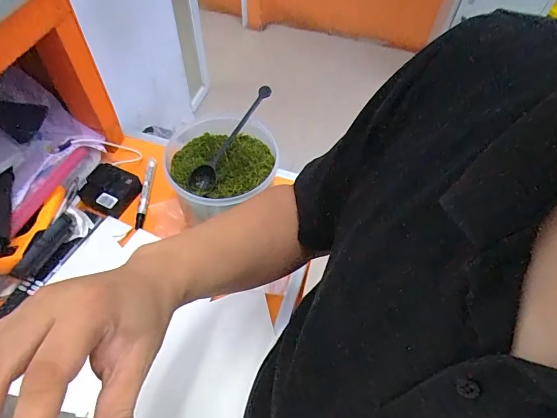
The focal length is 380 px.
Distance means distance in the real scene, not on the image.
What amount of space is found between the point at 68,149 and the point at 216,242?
0.430 metres

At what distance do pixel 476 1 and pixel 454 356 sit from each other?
1.845 metres

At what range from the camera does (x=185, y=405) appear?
509 mm

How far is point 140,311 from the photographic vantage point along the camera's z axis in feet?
0.765

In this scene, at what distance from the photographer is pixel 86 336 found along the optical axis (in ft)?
0.643

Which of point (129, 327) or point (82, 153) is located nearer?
point (129, 327)

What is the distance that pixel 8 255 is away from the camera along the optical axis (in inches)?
21.43

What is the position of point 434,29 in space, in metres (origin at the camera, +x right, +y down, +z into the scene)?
(0.740, -0.851, 1.825)

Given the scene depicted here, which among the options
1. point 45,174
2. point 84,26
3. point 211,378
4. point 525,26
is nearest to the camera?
point 525,26

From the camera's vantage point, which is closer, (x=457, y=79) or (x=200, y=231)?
(x=457, y=79)

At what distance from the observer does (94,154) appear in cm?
66.2

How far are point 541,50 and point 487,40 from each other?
0.040 m

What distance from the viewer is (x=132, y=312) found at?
0.228 m

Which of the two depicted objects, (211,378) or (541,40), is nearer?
(541,40)

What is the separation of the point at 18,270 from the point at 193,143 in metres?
0.306

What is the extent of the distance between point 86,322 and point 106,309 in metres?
0.013

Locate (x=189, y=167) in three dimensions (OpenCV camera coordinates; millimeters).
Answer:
(-137, -64, 591)

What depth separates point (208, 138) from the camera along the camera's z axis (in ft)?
1.997

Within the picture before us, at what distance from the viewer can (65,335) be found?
0.191 metres

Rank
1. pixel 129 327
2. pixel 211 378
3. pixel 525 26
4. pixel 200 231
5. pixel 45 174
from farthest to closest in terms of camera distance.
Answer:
pixel 45 174, pixel 211 378, pixel 200 231, pixel 525 26, pixel 129 327

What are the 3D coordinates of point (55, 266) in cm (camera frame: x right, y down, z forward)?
(-32.9, 8.5, 56.7)

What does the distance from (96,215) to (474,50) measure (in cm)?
57.0

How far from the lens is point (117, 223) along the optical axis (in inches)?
24.36
